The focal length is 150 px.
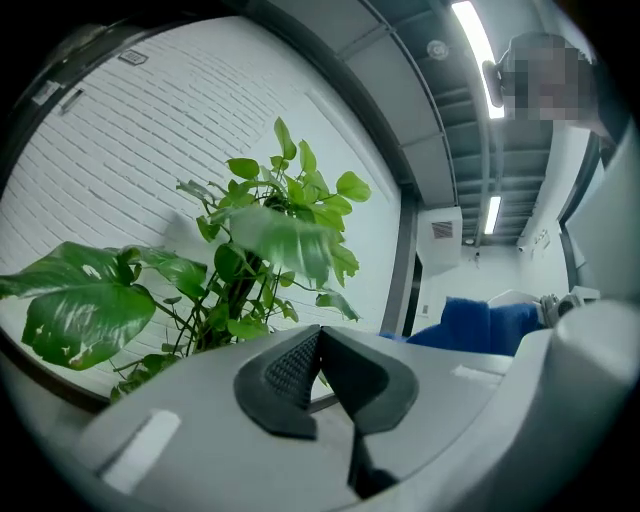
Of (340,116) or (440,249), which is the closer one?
(340,116)

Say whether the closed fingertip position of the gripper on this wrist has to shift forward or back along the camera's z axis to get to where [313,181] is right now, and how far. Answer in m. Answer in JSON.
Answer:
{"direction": "forward", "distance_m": 0.333}

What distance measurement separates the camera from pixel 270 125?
79.8 centimetres

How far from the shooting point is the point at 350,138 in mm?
1329

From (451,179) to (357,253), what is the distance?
179.6 cm

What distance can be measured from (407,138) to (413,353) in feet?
7.089

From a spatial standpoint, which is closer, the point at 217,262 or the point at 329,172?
the point at 217,262

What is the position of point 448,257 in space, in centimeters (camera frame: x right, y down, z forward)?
(310.8, 9.6, 302.9)

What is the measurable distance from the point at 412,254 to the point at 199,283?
100.31 inches

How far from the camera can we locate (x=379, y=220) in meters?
1.768

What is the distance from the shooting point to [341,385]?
0.257 ft

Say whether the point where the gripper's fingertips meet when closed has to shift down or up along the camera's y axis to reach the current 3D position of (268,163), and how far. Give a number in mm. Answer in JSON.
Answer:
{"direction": "up", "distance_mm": 597}

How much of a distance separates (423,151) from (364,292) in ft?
6.061

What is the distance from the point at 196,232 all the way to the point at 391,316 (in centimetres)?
220.9

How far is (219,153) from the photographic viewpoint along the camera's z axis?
619 millimetres

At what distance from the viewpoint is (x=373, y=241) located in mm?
1654

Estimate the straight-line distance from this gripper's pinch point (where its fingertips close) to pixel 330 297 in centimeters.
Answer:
44.1

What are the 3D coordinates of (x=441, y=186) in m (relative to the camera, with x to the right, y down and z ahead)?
(1.793, -0.993, 1.779)

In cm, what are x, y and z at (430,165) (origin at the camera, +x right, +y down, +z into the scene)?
(145.3, -116.2, 157.0)

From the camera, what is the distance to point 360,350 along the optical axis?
70 millimetres

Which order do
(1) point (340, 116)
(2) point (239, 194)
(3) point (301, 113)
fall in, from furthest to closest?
(1) point (340, 116) → (3) point (301, 113) → (2) point (239, 194)

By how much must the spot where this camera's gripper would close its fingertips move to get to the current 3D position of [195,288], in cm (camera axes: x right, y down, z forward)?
(-24.2, 1.2, 12.4)

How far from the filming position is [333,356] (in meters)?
0.086

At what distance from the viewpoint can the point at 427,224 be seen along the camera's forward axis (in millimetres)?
2351

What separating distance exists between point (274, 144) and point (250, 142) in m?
0.163

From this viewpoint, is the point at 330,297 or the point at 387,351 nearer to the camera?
the point at 387,351

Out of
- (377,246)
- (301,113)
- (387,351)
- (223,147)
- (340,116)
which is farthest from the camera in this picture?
(377,246)
